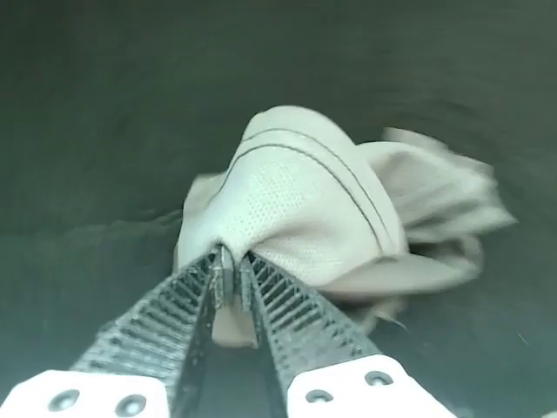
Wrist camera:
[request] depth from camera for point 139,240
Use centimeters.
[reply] Roughly 30 cm.
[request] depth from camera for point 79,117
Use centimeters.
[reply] Roughly 32 cm.
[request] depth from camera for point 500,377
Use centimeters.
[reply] Roughly 25 cm.
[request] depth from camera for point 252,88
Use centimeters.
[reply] Roughly 30 cm.
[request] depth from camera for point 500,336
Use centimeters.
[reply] Roughly 26 cm.
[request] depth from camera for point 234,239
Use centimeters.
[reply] Roughly 13 cm.
